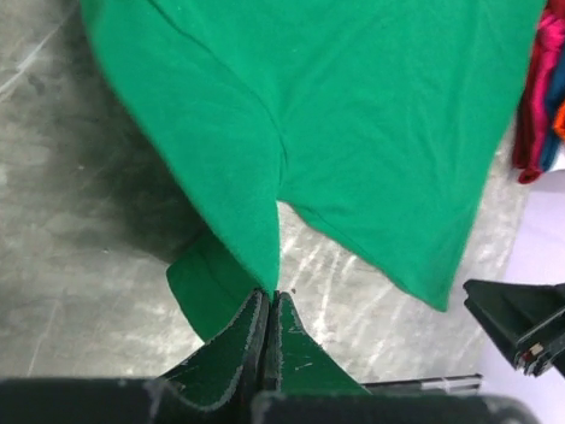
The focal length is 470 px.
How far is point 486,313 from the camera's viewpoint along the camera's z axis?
1.410ft

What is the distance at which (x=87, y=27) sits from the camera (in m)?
0.209

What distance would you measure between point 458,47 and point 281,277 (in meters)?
0.309

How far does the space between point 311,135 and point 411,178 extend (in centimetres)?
16.4

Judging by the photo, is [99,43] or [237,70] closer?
[99,43]

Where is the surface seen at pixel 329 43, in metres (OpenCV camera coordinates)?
(0.033, -0.116, 0.334)

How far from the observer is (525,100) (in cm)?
64.5

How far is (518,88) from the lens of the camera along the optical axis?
61.0 centimetres

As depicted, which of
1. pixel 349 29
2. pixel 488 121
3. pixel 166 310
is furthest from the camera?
pixel 488 121

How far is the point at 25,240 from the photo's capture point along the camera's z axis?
0.691 ft

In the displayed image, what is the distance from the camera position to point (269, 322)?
118 millimetres

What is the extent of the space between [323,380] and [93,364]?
206 mm

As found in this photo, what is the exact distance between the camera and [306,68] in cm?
32.1

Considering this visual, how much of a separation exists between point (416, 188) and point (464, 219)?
0.152 m

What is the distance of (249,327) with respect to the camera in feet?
0.352

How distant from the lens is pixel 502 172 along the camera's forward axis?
67.0 centimetres

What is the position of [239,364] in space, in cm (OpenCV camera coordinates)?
(-0.8, 2.8, 8.5)

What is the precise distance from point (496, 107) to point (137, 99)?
1.654 feet

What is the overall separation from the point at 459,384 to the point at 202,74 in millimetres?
659

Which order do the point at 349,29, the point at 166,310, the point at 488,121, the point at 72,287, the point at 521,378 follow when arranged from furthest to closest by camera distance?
the point at 521,378, the point at 488,121, the point at 349,29, the point at 166,310, the point at 72,287

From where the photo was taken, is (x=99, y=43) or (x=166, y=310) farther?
(x=166, y=310)

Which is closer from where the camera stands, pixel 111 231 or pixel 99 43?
pixel 99 43

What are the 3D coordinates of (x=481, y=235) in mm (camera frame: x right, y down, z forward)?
(279, 33, 653)
